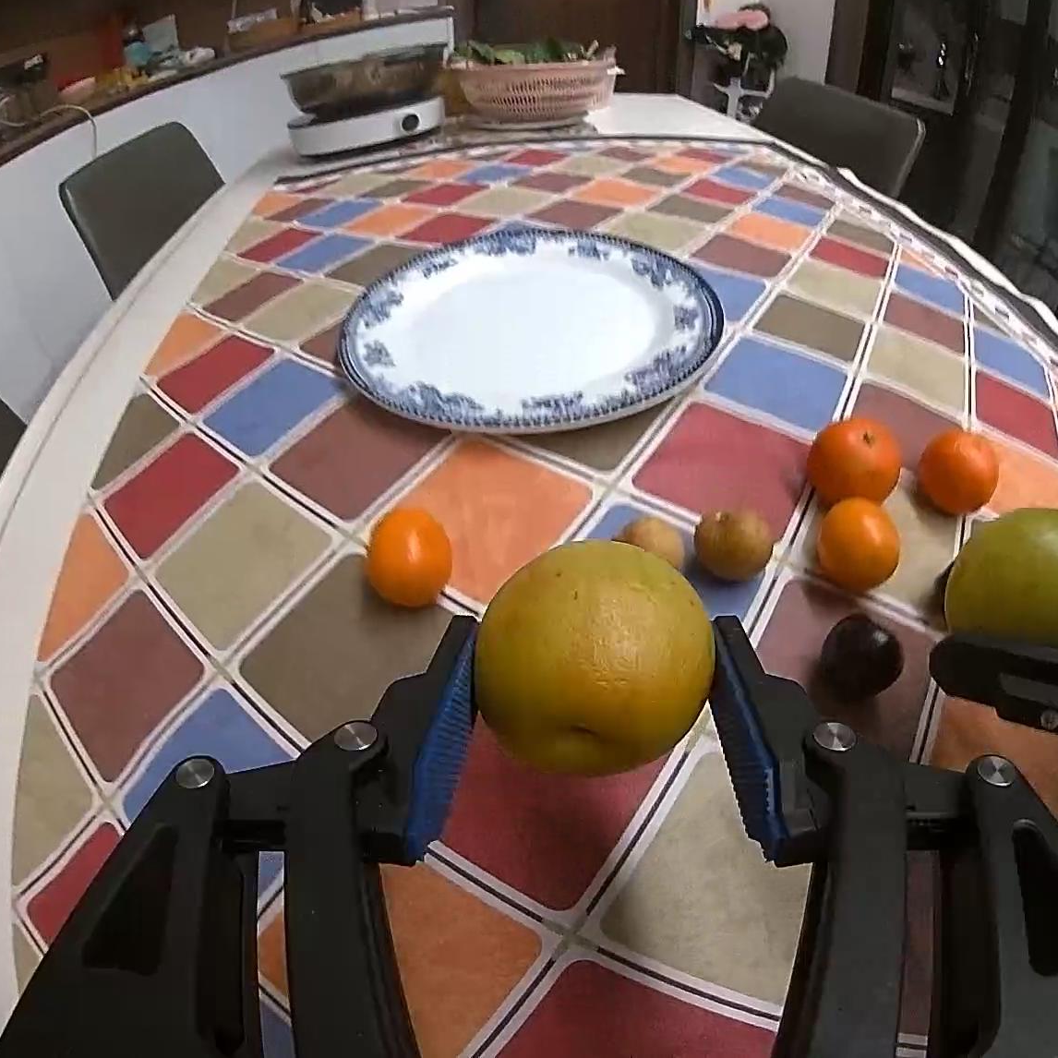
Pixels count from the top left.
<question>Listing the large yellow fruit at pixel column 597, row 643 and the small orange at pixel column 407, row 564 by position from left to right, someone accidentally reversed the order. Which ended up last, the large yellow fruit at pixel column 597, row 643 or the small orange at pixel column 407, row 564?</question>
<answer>the small orange</answer>
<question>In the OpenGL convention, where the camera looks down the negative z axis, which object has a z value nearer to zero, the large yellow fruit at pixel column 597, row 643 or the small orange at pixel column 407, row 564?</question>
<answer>the large yellow fruit</answer>
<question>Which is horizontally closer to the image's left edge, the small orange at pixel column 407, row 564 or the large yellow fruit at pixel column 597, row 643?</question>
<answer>the small orange</answer>
